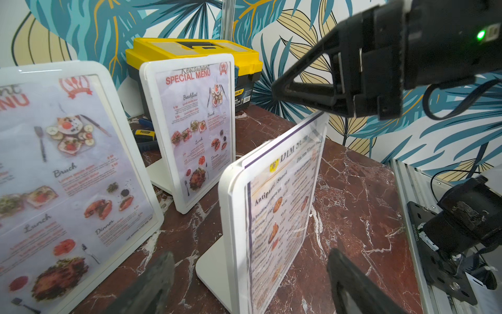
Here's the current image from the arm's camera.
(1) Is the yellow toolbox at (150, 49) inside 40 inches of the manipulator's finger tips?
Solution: yes
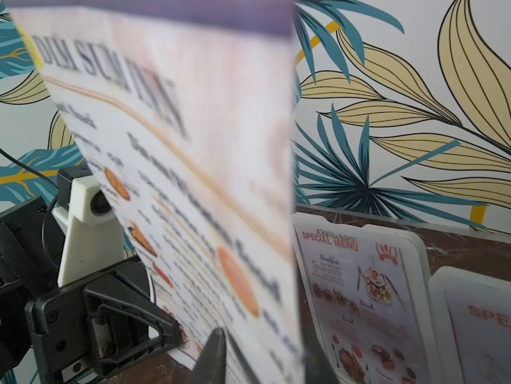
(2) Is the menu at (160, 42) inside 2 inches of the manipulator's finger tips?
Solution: no
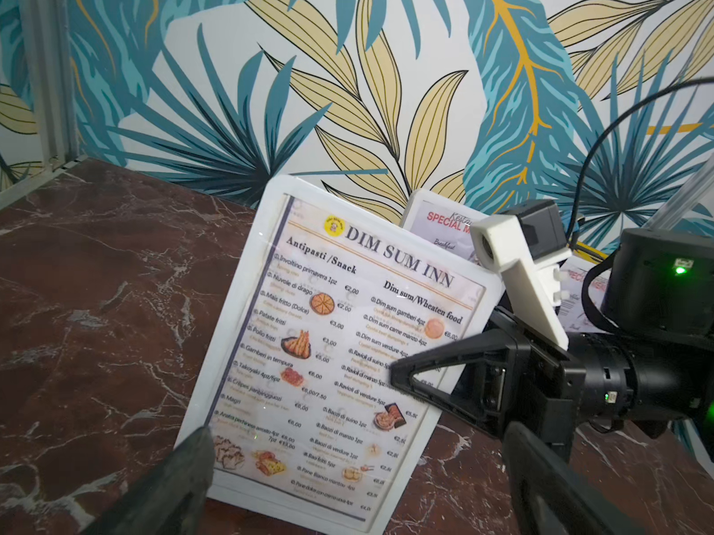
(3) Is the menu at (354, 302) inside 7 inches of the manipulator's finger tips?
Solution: yes
